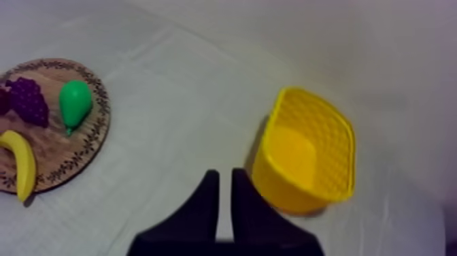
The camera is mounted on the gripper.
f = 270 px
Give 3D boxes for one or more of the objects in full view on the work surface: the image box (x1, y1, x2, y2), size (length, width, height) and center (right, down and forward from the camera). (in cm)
- yellow plastic basket: [252, 87, 355, 214]; [21.9, 17.7, 10.3]; [13.5, 4.4, 46.6] cm

